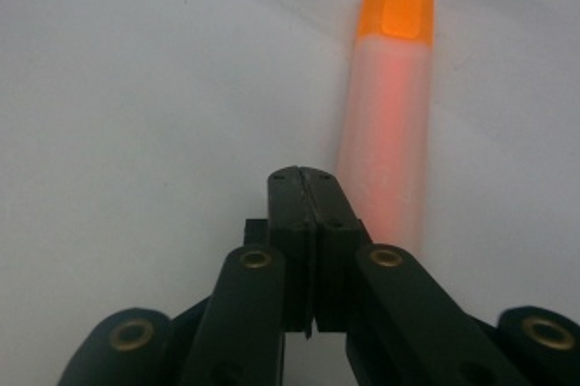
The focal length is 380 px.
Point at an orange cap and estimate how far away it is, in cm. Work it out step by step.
Position in the image: (396, 16)
Edge pixels: (364, 1), (433, 7)
Size in pixels = sqrt((433 - 364)**2 + (7 - 1)**2) = 69 px
Physical size ~ 2.4 cm
Distance = focal length * physical size / size in pixels = 380 * 2.4 / 69 = 13.2 cm
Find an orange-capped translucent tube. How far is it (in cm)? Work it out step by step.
Position in the image: (385, 122)
Edge pixels: (346, 107), (426, 111)
Size in pixels = sqrt((426 - 346)**2 + (111 - 107)**2) = 80 px
Physical size ~ 2.7 cm
Distance = focal length * physical size / size in pixels = 380 * 2.7 / 80 = 12.8 cm
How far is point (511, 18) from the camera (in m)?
0.152
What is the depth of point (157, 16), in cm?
15.1
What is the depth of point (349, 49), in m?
0.145
